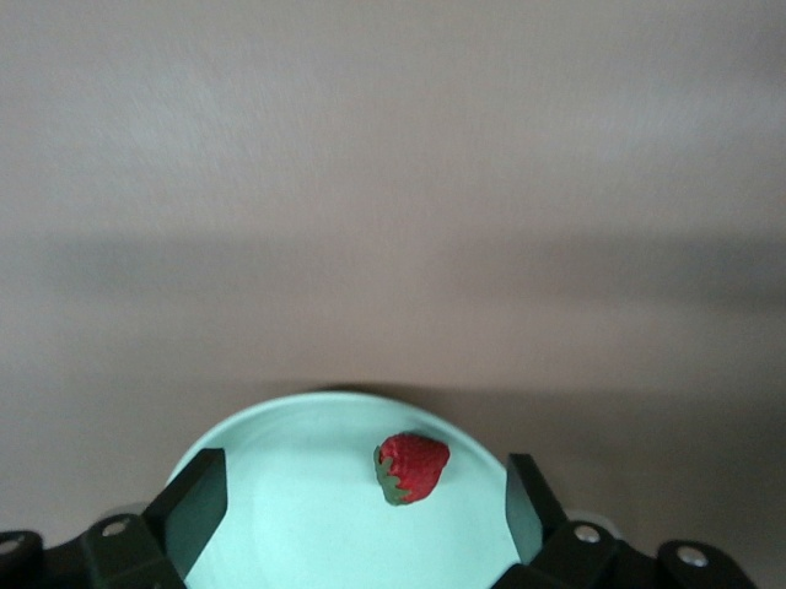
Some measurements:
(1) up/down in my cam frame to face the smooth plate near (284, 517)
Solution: Down.
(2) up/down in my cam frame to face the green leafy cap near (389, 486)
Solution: Down.
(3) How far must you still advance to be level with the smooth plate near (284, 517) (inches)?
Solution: Approx. 3.4 in.
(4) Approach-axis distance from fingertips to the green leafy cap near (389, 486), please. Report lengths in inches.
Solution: Approx. 1.8 in.
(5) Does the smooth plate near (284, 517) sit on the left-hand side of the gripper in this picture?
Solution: Yep.
